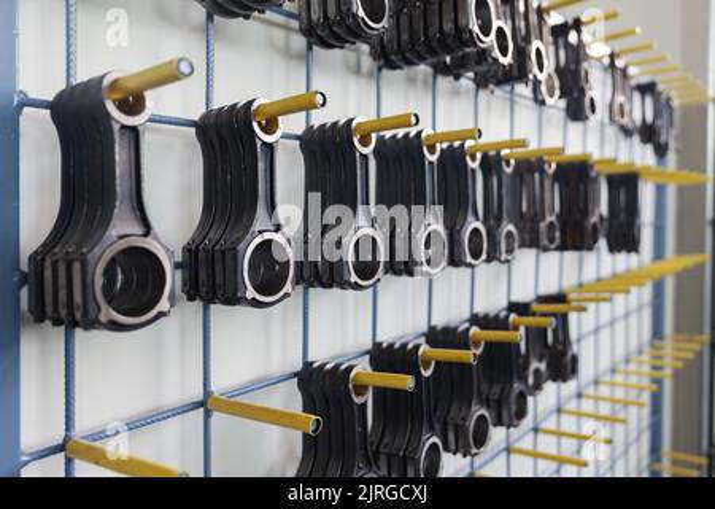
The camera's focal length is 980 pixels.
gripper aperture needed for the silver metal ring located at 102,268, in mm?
about 78 mm
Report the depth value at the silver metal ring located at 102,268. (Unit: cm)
about 84.0 cm
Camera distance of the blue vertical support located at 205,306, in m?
about 1.019 m
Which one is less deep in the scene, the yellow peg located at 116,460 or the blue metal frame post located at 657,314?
the yellow peg
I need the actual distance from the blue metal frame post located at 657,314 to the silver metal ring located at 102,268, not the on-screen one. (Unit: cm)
about 188.2 cm
